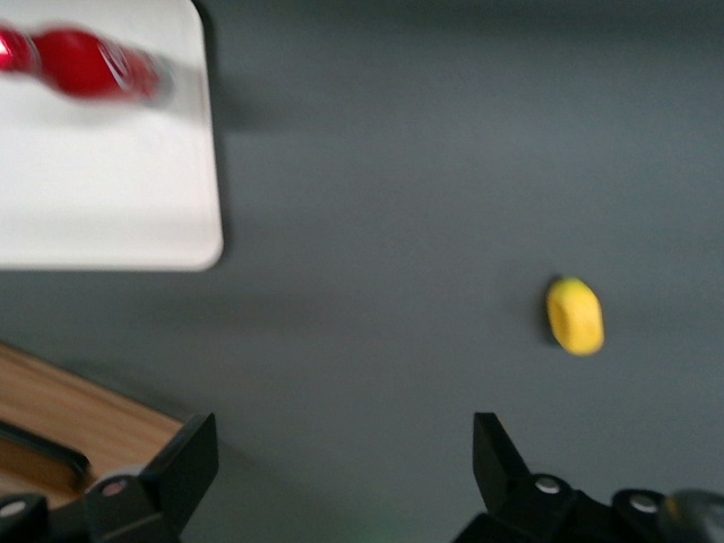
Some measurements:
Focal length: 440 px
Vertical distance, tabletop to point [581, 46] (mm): 0
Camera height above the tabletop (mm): 454
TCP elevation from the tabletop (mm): 323
